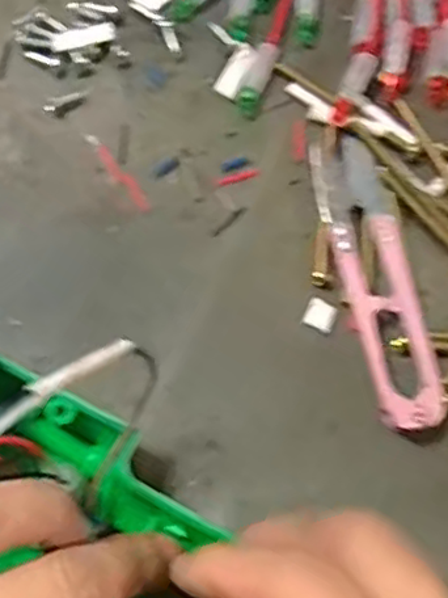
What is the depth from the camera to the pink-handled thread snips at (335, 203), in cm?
24.7
